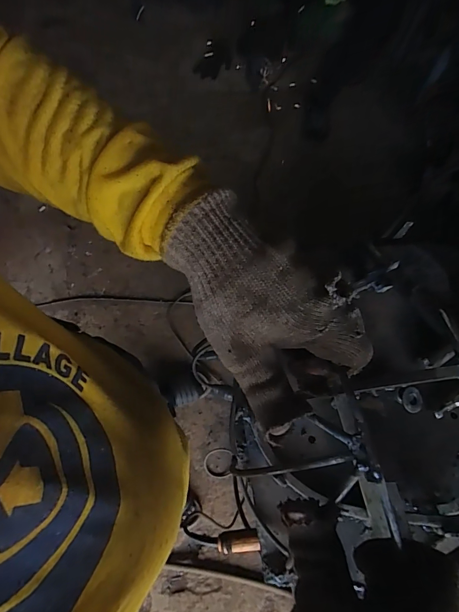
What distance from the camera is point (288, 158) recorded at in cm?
159.5

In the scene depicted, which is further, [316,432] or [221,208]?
[316,432]

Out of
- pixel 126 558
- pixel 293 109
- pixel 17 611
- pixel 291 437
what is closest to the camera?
pixel 17 611

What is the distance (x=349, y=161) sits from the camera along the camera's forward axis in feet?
5.001

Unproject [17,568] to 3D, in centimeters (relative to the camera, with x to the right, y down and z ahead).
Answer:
(-10.1, 12.5, 17.5)

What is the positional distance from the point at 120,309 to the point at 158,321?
144 millimetres

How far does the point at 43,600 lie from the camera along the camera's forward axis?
18.6 cm

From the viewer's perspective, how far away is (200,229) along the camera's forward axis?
21.1 cm

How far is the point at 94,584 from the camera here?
21.3cm

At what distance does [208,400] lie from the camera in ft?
4.021

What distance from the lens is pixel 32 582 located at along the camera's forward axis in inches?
7.15

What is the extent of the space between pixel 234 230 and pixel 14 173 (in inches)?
5.91

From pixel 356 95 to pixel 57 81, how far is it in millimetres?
1582

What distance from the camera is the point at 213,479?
3.751 feet

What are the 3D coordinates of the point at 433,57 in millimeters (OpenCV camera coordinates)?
(749, -913, 1354)

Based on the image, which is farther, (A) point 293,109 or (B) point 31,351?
(A) point 293,109

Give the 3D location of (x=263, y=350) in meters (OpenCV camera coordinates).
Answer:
(0.021, 0.027, 0.221)

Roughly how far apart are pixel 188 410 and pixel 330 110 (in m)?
1.318

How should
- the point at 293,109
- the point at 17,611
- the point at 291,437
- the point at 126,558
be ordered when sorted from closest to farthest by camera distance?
the point at 17,611
the point at 126,558
the point at 291,437
the point at 293,109

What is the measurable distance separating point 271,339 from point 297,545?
0.115m

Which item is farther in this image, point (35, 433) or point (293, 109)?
point (293, 109)

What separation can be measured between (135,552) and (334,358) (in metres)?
0.183

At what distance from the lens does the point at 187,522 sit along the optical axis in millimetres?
1099
